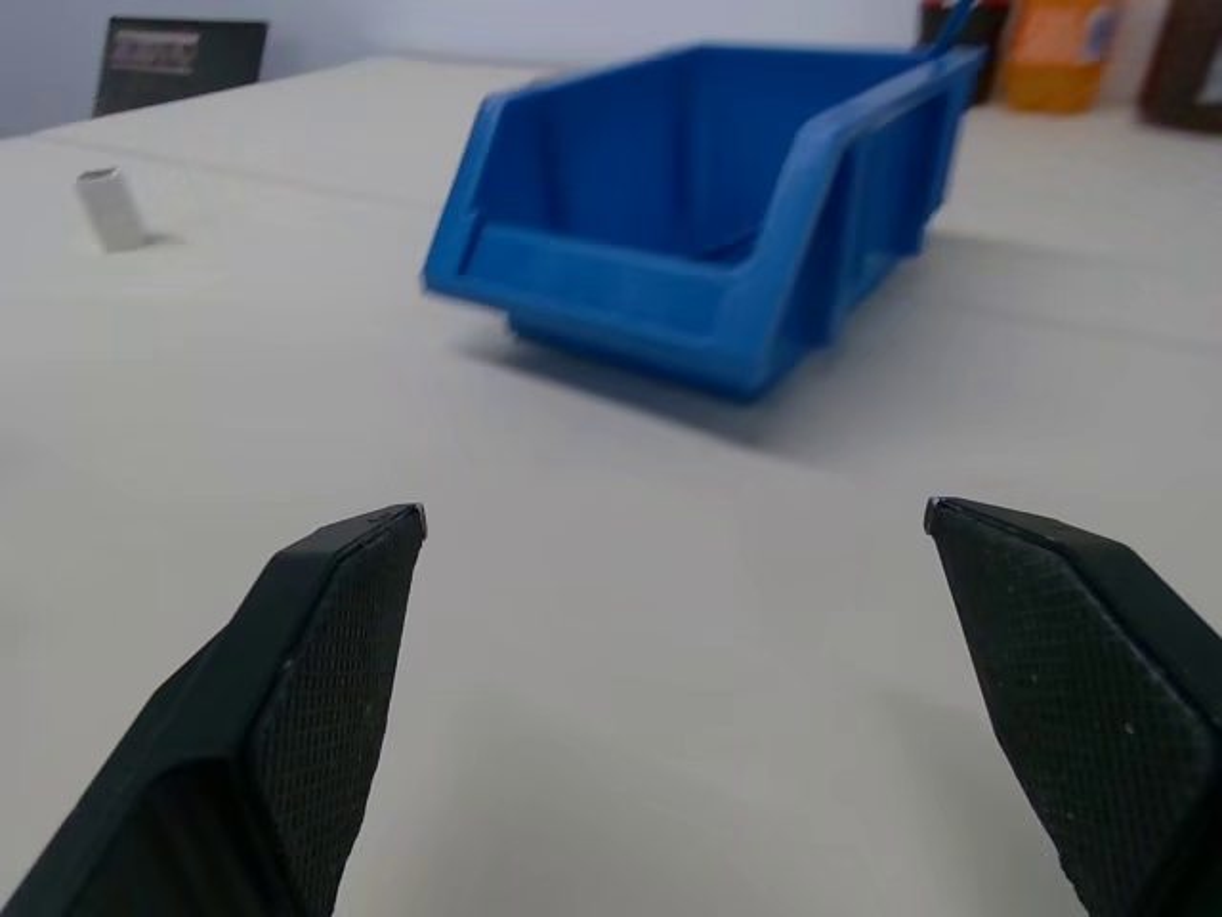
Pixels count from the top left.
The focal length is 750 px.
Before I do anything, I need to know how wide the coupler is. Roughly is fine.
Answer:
2 cm
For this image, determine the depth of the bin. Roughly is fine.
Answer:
33 cm
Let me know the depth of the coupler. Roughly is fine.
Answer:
35 cm
